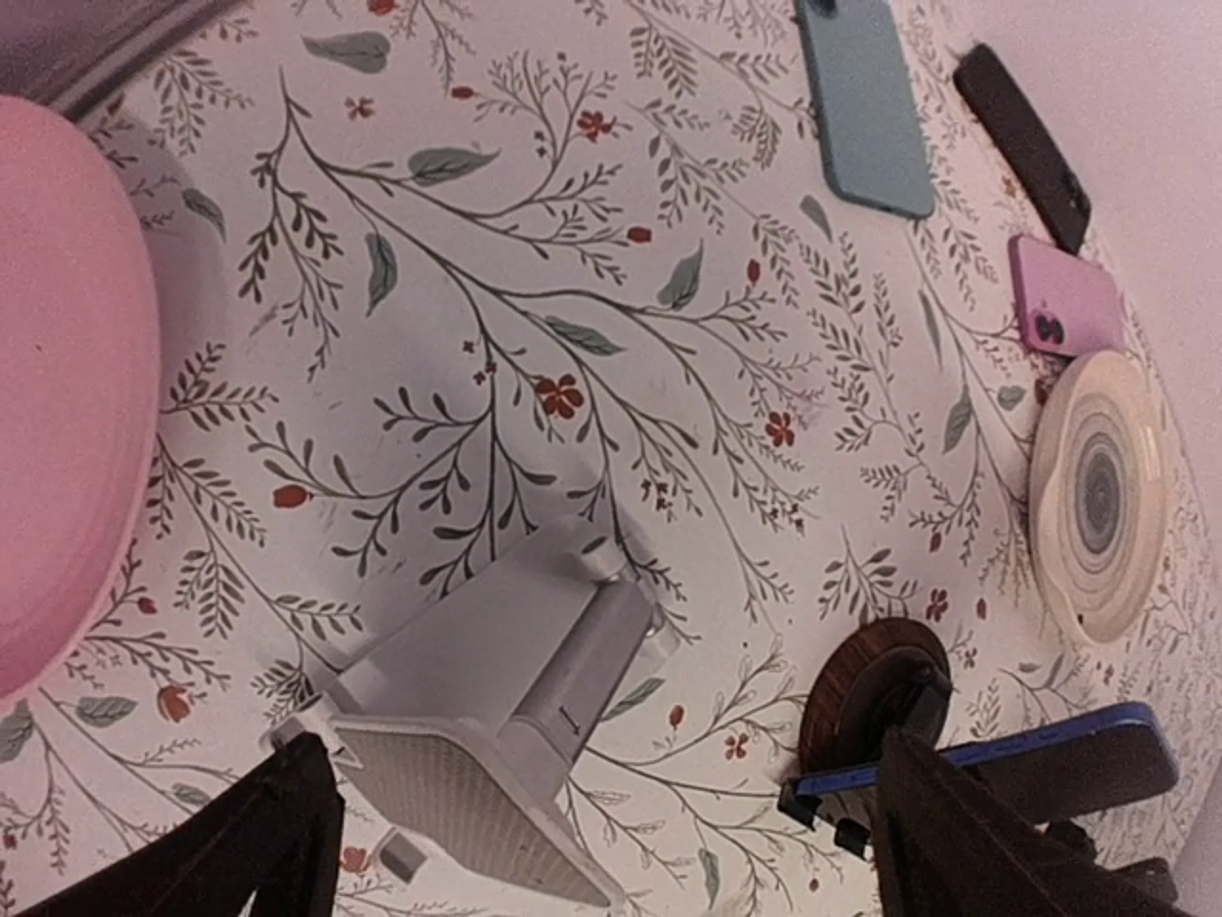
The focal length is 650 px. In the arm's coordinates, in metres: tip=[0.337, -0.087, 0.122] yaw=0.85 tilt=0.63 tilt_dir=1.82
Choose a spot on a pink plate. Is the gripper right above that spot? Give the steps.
Pink plate: at (79, 297)
Where the gripper would land: (482, 644)
Offset right in the image ~ -0.129 m
Offset up in the image ~ 0.102 m
Image right, in the arm's axes = (cos(yaw), sin(yaw)) = (cos(0.85), sin(0.85)) = (0.660, 0.751)
Image up, in the arm's axes = (-sin(yaw), cos(yaw)) = (-0.751, 0.660)
Move = offset right * image right + offset up * image up = -0.129 * (0.660, 0.751) + 0.102 * (-0.751, 0.660) = (-0.162, -0.030) m
New position = tip + move = (0.337, -0.087) + (-0.162, -0.030) = (0.175, -0.117) m
Distance to move = sqrt((-0.162)**2 + (-0.030)**2) = 0.165 m
Lined up (within 0.02 m)? 0.165 >= 0.02, so no
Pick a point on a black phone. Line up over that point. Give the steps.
Black phone: at (986, 85)
Where the gripper would land: (482, 644)
Offset right in the image ~ 0.303 m
Offset up in the image ~ 0.295 m
Image right, in the arm's axes = (cos(yaw), sin(yaw)) = (cos(0.85), sin(0.85)) = (0.660, 0.751)
Image up, in the arm's axes = (-sin(yaw), cos(yaw)) = (-0.751, 0.660)
Move = offset right * image right + offset up * image up = 0.303 * (0.660, 0.751) + 0.295 * (-0.751, 0.660) = (-0.022, 0.422) m
New position = tip + move = (0.337, -0.087) + (-0.022, 0.422) = (0.315, 0.335) m
Distance to move = sqrt((-0.022)**2 + 0.422**2) = 0.423 m
Lined up before the move (within 0.02 m)? 0.423 >= 0.02, so no
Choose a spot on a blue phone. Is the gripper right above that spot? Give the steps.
Blue phone: at (875, 161)
Where the gripper would land: (482, 644)
Offset right in the image ~ 0.184 m
Offset up in the image ~ 0.200 m
Image right, in the arm's axes = (cos(yaw), sin(yaw)) = (cos(0.85), sin(0.85)) = (0.660, 0.751)
Image up, in the arm's axes = (-sin(yaw), cos(yaw)) = (-0.751, 0.660)
Move = offset right * image right + offset up * image up = 0.184 * (0.660, 0.751) + 0.200 * (-0.751, 0.660) = (-0.029, 0.270) m
New position = tip + move = (0.337, -0.087) + (-0.029, 0.270) = (0.308, 0.183) m
Distance to move = sqrt((-0.029)**2 + 0.270**2) = 0.272 m
Lined up (within 0.02 m)? 0.272 >= 0.02, so no
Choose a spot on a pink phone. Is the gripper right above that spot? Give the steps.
Pink phone: at (1066, 300)
Where the gripper would land: (482, 644)
Offset right in the image ~ 0.351 m
Offset up in the image ~ 0.158 m
Image right, in the arm's axes = (cos(yaw), sin(yaw)) = (cos(0.85), sin(0.85)) = (0.660, 0.751)
Image up, in the arm's axes = (-sin(yaw), cos(yaw)) = (-0.751, 0.660)
Move = offset right * image right + offset up * image up = 0.351 * (0.660, 0.751) + 0.158 * (-0.751, 0.660) = (0.113, 0.368) m
New position = tip + move = (0.337, -0.087) + (0.113, 0.368) = (0.450, 0.281) m
Distance to move = sqrt(0.113**2 + 0.368**2) = 0.385 m
Lined up (within 0.02 m)? 0.385 >= 0.02, so no
